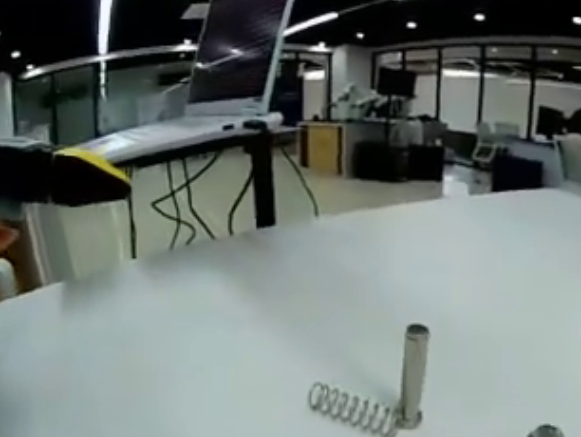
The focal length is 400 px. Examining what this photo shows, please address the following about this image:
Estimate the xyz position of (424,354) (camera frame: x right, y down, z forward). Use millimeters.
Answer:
(63, 63, 175)

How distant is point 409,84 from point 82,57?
15.934ft

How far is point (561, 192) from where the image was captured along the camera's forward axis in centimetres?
87.9

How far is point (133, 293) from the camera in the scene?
14.59 inches

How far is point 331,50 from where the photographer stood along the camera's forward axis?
5827mm

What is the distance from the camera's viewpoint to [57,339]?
29.5 cm

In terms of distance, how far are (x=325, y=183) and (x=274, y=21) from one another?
4659mm

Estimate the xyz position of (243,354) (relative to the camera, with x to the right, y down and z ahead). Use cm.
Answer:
(-3.3, 9.1, 26.4)

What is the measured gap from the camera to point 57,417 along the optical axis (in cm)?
20.2

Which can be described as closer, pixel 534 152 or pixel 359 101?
pixel 534 152

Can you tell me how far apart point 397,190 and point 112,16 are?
15.222 ft

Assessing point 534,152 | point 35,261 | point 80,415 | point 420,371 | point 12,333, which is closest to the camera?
point 420,371

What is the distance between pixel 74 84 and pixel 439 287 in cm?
667.8

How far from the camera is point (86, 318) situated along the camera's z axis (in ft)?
1.076

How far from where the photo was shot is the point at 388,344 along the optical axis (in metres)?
0.264

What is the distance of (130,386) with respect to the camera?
9.15 inches

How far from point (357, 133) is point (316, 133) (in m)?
0.626

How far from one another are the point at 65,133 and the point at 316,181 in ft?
13.193

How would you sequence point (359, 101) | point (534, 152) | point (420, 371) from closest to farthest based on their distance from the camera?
point (420, 371)
point (534, 152)
point (359, 101)

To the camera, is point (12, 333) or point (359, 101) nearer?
point (12, 333)

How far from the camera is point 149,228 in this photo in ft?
11.106

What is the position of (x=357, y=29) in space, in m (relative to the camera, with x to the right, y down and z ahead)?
(0.891, -2.952, 5.657)

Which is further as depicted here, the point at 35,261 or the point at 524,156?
the point at 524,156
